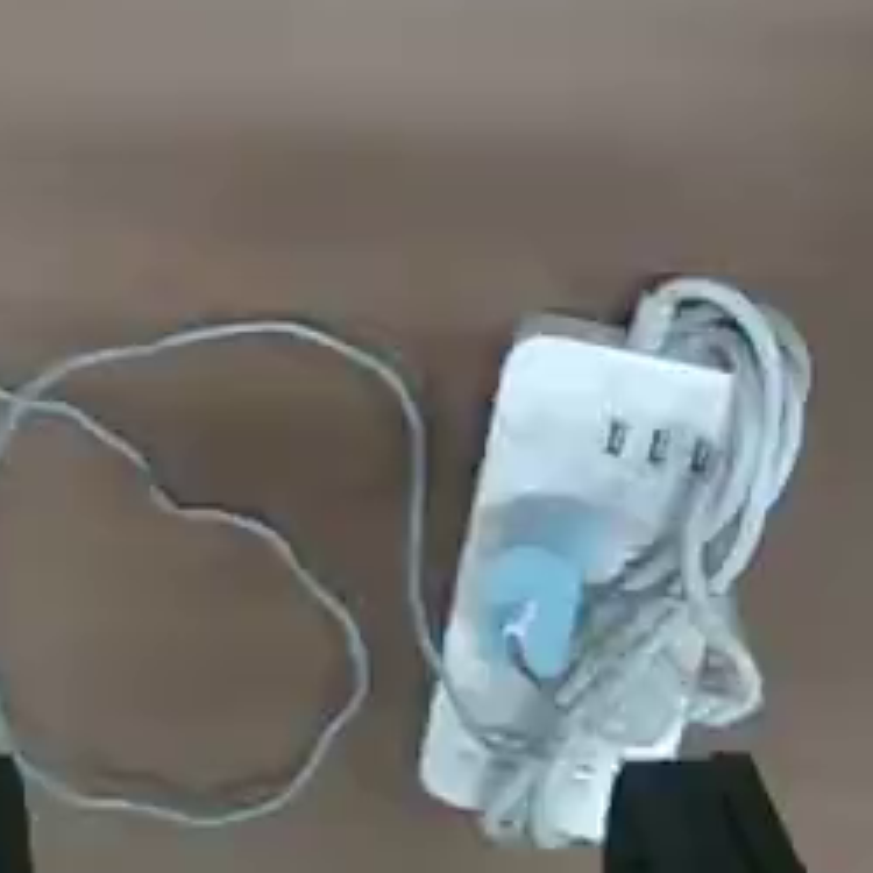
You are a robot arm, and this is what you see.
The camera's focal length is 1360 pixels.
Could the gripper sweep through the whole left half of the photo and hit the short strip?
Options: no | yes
no

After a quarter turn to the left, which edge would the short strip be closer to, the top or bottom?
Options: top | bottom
top

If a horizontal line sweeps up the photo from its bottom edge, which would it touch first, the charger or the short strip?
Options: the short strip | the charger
the charger

